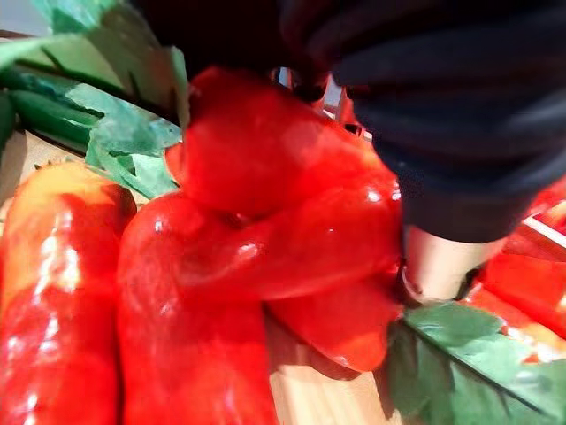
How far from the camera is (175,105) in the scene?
3.68 inches

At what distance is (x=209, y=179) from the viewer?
89 mm

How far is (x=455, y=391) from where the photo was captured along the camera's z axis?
0.296 ft

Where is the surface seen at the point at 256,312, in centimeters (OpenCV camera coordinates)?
(-1.0, 2.8, 8.1)

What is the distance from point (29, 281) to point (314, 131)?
0.293 ft

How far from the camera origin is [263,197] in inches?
3.52

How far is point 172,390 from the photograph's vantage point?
0.062 meters

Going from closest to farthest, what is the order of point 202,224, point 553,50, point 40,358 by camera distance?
point 553,50
point 40,358
point 202,224

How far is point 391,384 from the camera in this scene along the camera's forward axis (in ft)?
0.343

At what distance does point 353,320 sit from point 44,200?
10.8 cm

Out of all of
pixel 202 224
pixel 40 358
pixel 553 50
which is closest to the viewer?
pixel 553 50

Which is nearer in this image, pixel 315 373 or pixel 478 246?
pixel 478 246

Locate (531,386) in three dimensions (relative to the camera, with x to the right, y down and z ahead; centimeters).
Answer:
(7.4, 5.1, 8.1)

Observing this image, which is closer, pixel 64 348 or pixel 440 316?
pixel 64 348

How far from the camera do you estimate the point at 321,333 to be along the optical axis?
0.307 feet

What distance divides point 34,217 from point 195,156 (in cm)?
5.1

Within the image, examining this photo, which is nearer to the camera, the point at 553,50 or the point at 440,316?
the point at 553,50

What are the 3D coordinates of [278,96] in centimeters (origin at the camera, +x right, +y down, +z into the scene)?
(-0.4, -3.9, 8.4)

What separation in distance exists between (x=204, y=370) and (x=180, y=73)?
0.267ft

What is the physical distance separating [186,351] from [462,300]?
0.087 m

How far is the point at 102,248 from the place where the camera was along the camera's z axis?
0.083 metres

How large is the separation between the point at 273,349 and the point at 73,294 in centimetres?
7.0

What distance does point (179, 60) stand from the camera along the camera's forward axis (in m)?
0.076
